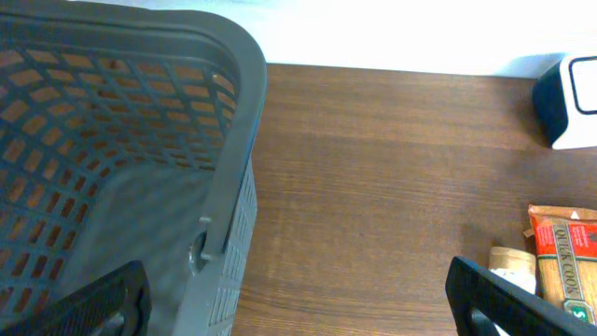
### Lateral offset direction of the grey basket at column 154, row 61 relative to the TCP: left or right?
left

### What forward distance along the gripper's pointing direction separates the fingertips from the grey basket?
~19.6 centimetres

